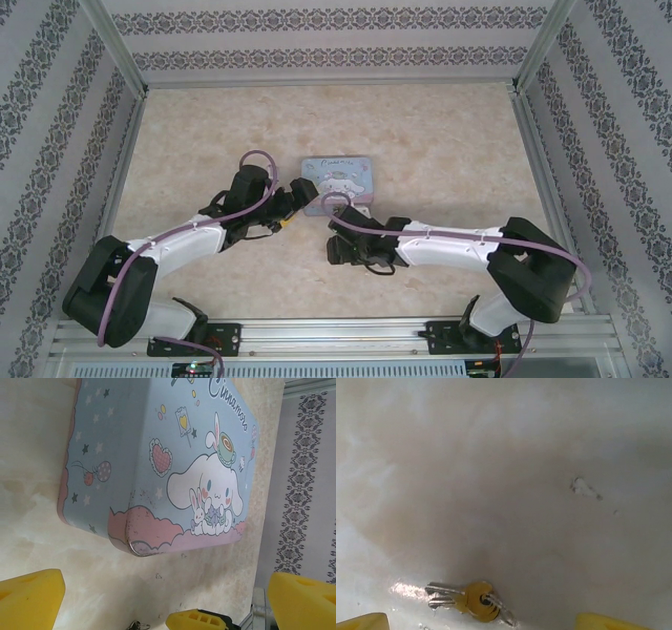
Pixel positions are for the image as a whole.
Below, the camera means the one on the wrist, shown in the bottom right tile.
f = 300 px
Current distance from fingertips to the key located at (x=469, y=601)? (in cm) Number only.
2.6
